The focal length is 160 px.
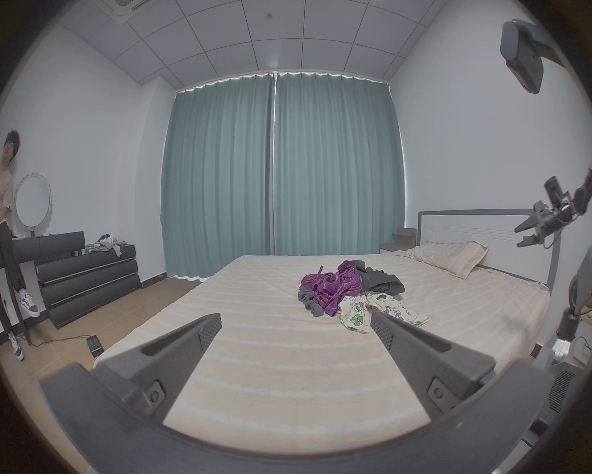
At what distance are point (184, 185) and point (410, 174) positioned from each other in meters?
2.912

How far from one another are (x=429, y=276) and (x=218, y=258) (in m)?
2.147

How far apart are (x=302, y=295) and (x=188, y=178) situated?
2.102 metres

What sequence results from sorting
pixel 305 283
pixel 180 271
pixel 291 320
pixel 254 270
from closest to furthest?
pixel 291 320, pixel 305 283, pixel 254 270, pixel 180 271

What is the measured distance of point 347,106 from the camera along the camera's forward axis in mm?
1688

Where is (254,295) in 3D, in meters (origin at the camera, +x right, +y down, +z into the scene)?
(-0.188, 0.271, 0.699)

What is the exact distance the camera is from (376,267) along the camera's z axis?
3.524ft

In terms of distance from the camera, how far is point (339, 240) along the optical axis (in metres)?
1.875

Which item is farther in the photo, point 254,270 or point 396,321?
point 254,270

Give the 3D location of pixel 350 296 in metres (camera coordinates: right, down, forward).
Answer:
(0.200, 0.219, 0.548)

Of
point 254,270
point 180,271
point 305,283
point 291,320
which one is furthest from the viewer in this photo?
point 180,271

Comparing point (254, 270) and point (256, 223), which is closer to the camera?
point (254, 270)

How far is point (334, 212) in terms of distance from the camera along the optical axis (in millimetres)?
1840

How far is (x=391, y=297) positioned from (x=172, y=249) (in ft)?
8.132

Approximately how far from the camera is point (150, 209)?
1603 millimetres

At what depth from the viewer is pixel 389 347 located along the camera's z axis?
7.4 cm

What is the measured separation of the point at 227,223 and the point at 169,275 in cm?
121.8

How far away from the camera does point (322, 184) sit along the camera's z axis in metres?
1.804

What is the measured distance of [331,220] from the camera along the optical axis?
1850mm

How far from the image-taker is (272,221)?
1.827 metres

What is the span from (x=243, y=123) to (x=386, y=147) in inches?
73.31

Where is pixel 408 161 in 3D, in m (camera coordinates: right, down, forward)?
(1.439, -0.961, 1.663)

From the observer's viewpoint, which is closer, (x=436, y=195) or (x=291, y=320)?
(x=291, y=320)
